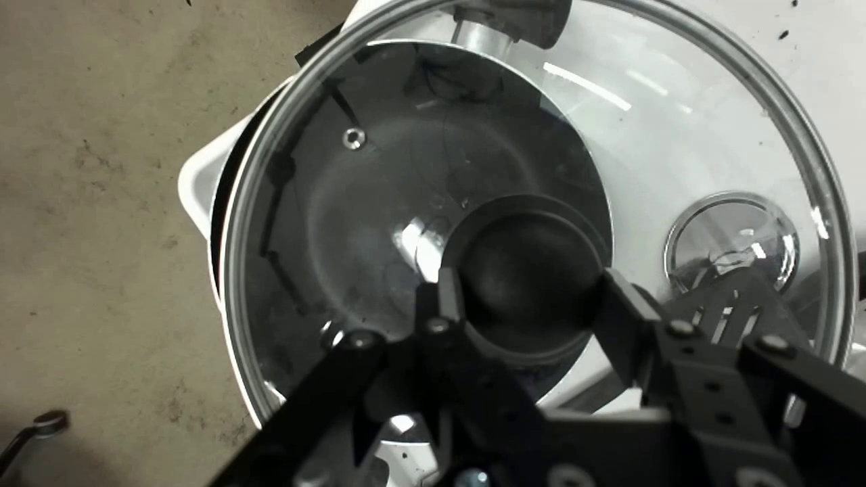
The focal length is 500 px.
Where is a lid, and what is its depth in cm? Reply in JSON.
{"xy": [497, 139], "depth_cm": 21.4}
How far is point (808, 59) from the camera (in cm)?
36.0
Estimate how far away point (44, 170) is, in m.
1.190
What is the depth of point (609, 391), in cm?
39.6
